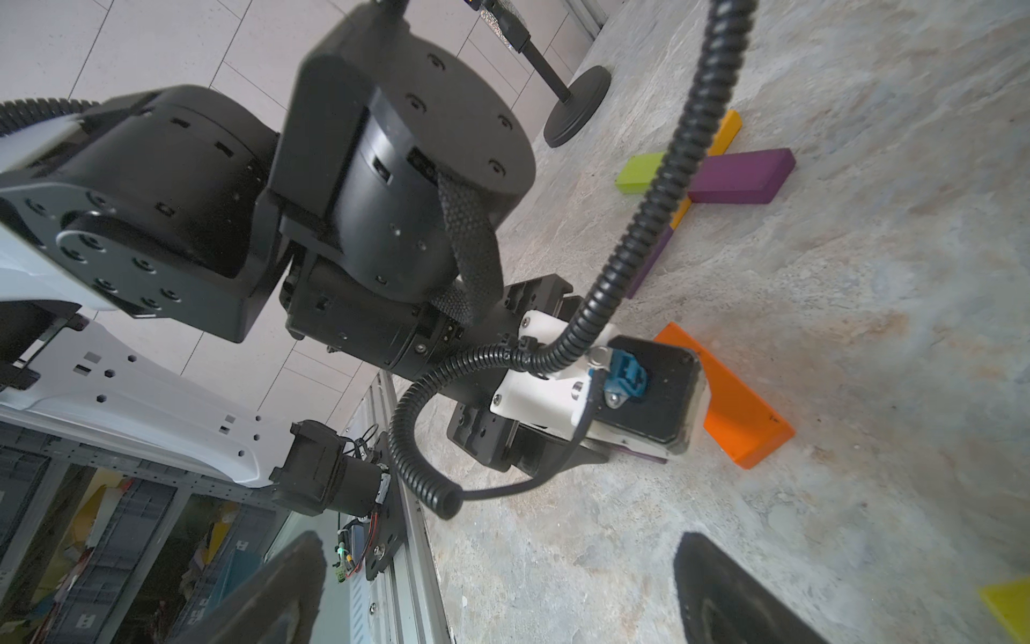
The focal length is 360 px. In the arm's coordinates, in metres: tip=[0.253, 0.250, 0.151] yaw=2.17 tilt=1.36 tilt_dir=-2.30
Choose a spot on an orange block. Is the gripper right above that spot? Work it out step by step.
Orange block: at (745, 425)
Where the gripper would land: (735, 626)
Offset right in the image ≈ 0.043 m
Offset up in the image ≈ 0.069 m
Image right, in the arm's axes = (cos(yaw), sin(yaw)) = (cos(2.17), sin(2.17)) = (-0.564, 0.826)
Image up, in the arm's axes = (-sin(yaw), cos(yaw)) = (-0.826, -0.564)
Move = offset right · image right + offset up · image up = 0.043 · (-0.564, 0.826) + 0.069 · (-0.826, -0.564) = (-0.081, -0.003) m
New position = tip + move = (0.253, 0.250) + (-0.081, -0.003) = (0.172, 0.247) m
Length of the move = √((-0.081)² + (-0.003)²) = 0.081 m
Lined up (within 0.02 m)? 0.081 ≥ 0.02, so no
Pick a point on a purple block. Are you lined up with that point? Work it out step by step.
Purple block: at (742, 177)
Where the gripper would land: (735, 626)
Offset right in the image ≈ 0.113 m
Offset up in the image ≈ 0.216 m
Image right, in the arm's axes = (cos(yaw), sin(yaw)) = (cos(2.17), sin(2.17)) = (-0.564, 0.826)
Image up, in the arm's axes = (-sin(yaw), cos(yaw)) = (-0.826, -0.564)
Move = offset right · image right + offset up · image up = 0.113 · (-0.564, 0.826) + 0.216 · (-0.826, -0.564) = (-0.242, -0.028) m
New position = tip + move = (0.253, 0.250) + (-0.242, -0.028) = (0.011, 0.222) m
Length of the move = √((-0.242)² + (-0.028)²) = 0.244 m
Lined up (within 0.02 m)? 0.244 ≥ 0.02, so no
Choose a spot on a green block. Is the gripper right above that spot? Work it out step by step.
Green block: at (638, 173)
Where the gripper would land: (735, 626)
Offset right in the image ≈ 0.063 m (as if seen from straight overhead; perspective puts the point's pixel left of the landing spot)
Offset up in the image ≈ 0.313 m
Image right, in the arm's axes = (cos(yaw), sin(yaw)) = (cos(2.17), sin(2.17)) = (-0.564, 0.826)
Image up, in the arm's axes = (-sin(yaw), cos(yaw)) = (-0.826, -0.564)
Move = offset right · image right + offset up · image up = 0.063 · (-0.564, 0.826) + 0.313 · (-0.826, -0.564) = (-0.294, -0.124) m
New position = tip + move = (0.253, 0.250) + (-0.294, -0.124) = (-0.041, 0.126) m
Length of the move = √((-0.294)² + (-0.124)²) = 0.319 m
Lined up (within 0.02 m)? 0.319 ≥ 0.02, so no
